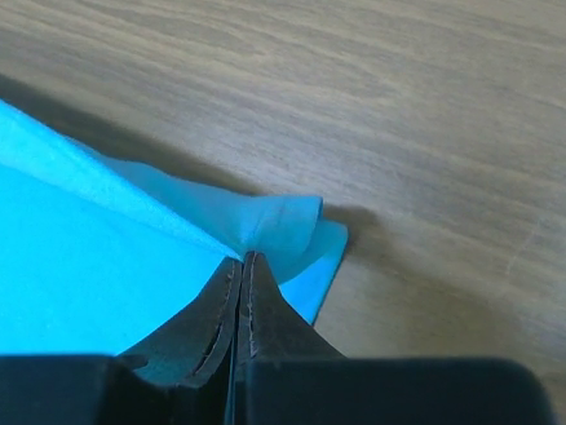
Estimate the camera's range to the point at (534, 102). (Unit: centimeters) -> 19.4 centimeters
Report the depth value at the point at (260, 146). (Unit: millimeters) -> 241 millimeters
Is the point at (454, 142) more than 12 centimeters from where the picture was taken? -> yep
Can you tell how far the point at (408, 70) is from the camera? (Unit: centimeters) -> 21.4 centimeters
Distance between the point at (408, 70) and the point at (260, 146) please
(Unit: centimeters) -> 7.5 centimeters
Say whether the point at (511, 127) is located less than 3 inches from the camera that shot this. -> nope
